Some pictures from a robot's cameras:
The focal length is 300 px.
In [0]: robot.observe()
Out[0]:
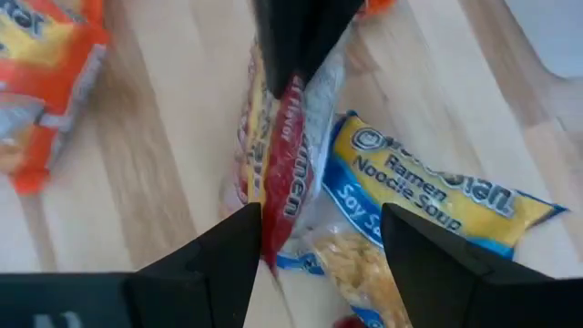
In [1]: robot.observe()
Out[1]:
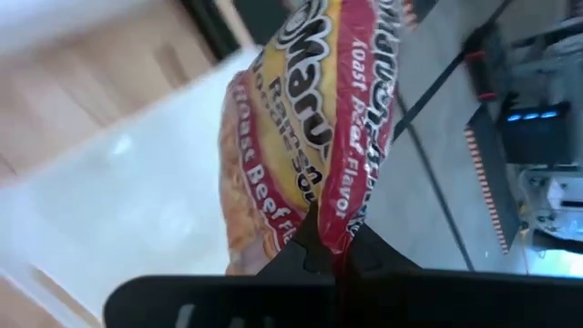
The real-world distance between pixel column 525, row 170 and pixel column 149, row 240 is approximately 396.9 cm.
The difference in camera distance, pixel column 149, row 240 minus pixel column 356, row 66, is 14.8 cm.
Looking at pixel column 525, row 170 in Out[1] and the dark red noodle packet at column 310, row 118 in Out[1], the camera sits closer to the dark red noodle packet at column 310, row 118 in Out[1].
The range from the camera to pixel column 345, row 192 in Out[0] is 16.9 cm.
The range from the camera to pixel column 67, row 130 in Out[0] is 18.9 cm.
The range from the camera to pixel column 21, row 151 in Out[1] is 19.2 cm.
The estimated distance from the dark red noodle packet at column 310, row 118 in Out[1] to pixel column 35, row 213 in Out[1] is 21.3 cm.
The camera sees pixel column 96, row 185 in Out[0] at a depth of 19.7 cm.
